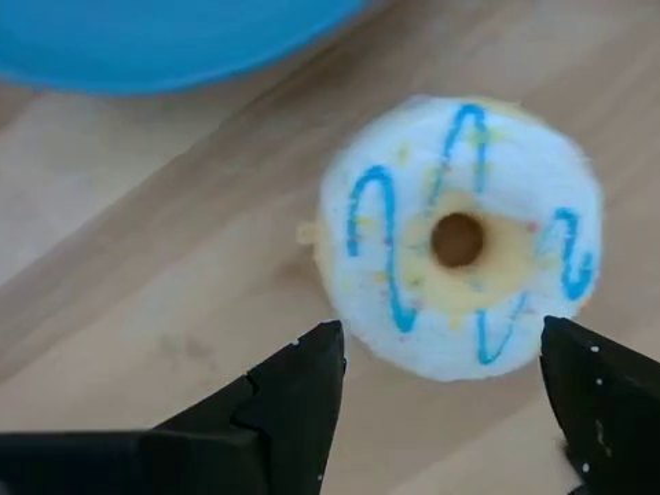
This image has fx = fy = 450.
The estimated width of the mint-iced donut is 8 cm.
